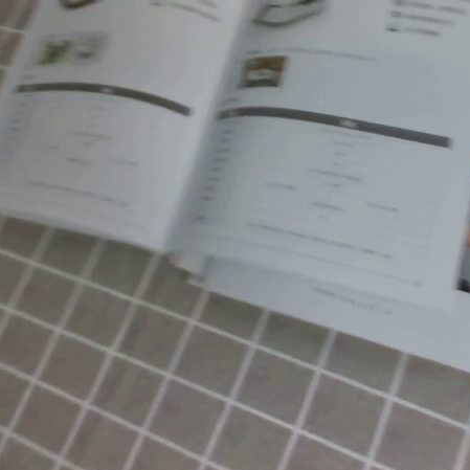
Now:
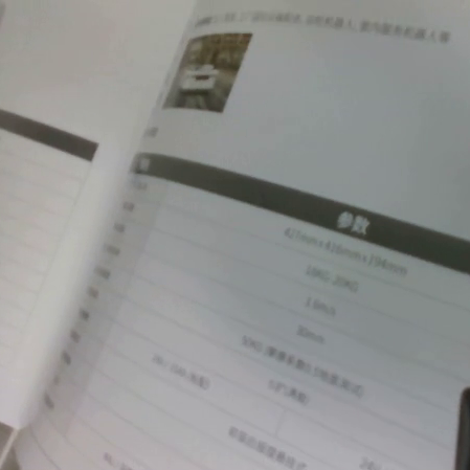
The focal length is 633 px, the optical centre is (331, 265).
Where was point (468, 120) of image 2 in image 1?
[389, 85]
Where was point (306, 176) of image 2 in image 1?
[325, 108]
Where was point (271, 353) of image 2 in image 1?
[322, 172]
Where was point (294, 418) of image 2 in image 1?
[333, 194]
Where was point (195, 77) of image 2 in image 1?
[258, 74]
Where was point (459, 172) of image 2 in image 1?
[388, 102]
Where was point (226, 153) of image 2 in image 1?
[283, 103]
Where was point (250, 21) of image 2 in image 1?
[285, 51]
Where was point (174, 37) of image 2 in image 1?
[232, 60]
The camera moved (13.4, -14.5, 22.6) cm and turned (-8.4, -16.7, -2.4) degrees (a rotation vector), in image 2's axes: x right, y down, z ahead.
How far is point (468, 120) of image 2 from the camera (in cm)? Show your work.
Match in image 1: (389, 85)
Lens distortion: small
Corrected for the turn = (389, 85) rotated by (8.4, 16.7, 2.4) degrees = (607, -33)
Disparity in y = -33 − 120 = -153 px
Pixels from centre = -33 − 265 = -298 px
Depth = (focal length × move down − pixels from centre × move ahead) / disparity = (633 × (-14.5) − (-298) × 22.6) / (-153) = (-9178.5 − (-6734.8)) / (-153) = -2443.7 / (-153) = 16.0 cm
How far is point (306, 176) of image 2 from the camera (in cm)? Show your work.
Match in image 1: (325, 108)
Lens distortion: small
Corrected for the turn = (325, 108) rotated by (8.4, 16.7, 2.4) degrees = (529, -1)
Disparity in x = 529 − 306 = 223 px
Pixels from centre = 529 − 331 = 198 px
Depth = (focal length × move right − pixels from centre × move ahead) / disparity = (633 × 13.4 − 198 × 22.6) / 223 = (8482.2 − 4474.8) / 223 = 4007.4 / 223 = 18.0 cm
